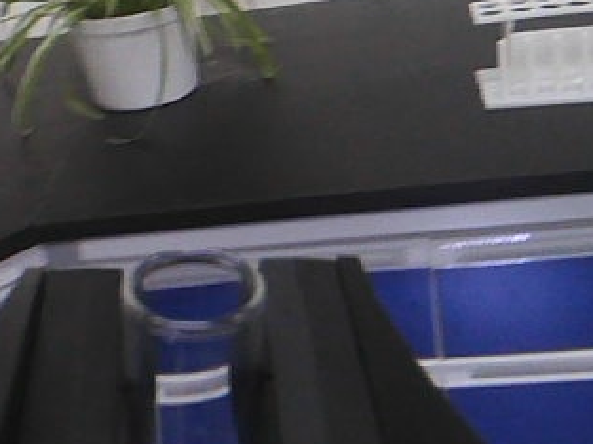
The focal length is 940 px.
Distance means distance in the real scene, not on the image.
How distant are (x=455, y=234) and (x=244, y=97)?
1.122 ft

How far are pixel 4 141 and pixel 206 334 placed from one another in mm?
1082

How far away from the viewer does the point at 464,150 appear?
952mm

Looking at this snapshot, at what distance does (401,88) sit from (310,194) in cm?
28.5

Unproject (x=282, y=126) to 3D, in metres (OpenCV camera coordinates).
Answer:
(-0.015, -0.108, 1.064)

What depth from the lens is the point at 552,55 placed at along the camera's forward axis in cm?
104.4

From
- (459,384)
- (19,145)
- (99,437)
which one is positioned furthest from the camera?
(19,145)

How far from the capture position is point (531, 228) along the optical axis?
0.94 meters

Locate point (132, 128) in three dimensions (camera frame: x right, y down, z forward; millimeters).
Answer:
(-196, -111, 1112)

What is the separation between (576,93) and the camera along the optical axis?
1.03 m

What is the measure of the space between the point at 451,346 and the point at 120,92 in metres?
0.49

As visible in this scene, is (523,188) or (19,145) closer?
(523,188)

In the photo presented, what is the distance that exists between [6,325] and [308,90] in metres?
1.07

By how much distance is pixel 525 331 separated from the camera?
1.00m

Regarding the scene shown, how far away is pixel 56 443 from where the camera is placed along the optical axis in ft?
0.28

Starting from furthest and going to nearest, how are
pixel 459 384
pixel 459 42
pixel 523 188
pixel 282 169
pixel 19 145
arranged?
pixel 459 42
pixel 19 145
pixel 459 384
pixel 282 169
pixel 523 188

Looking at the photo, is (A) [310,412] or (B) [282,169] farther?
(B) [282,169]

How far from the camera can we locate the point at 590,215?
0.93m

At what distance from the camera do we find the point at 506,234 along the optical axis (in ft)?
3.11

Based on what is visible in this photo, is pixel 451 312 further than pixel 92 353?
Yes

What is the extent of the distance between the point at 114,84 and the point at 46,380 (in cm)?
109.4

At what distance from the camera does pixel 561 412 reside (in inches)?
41.17

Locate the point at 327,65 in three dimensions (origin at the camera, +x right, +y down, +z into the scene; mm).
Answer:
(43, -206, 1234)
